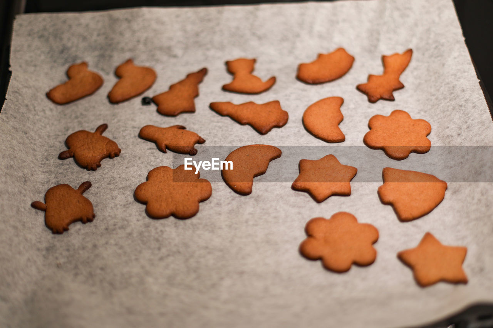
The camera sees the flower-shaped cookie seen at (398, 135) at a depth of 49.0cm.
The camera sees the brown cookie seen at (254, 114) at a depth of 51.1cm.
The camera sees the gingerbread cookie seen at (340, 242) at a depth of 42.6cm.
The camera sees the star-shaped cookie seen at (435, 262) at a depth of 41.2cm.
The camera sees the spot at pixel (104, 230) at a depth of 44.4cm.
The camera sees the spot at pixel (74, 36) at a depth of 57.5cm.
